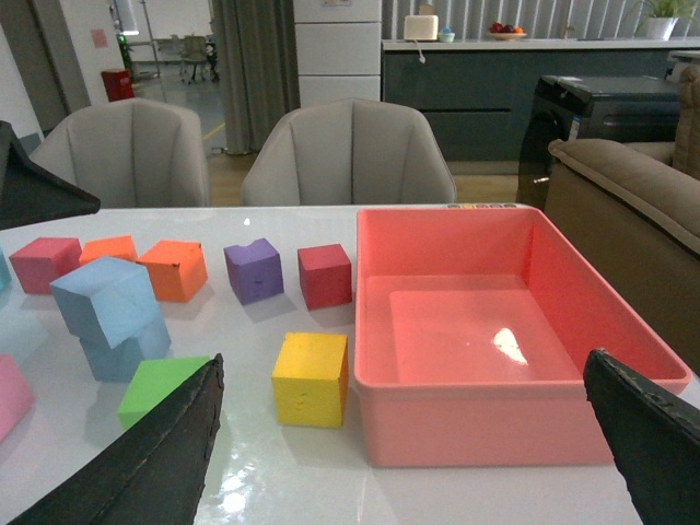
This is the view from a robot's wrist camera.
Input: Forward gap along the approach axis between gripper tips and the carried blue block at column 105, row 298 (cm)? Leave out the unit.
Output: 24.9
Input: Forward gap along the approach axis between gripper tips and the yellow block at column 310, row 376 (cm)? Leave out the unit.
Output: 20.0
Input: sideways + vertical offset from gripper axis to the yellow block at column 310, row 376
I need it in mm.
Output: left 43, then down 198
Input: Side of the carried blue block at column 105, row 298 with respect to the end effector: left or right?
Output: left
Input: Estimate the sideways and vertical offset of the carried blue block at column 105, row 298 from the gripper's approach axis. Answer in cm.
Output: left 23.1, then down 15.0
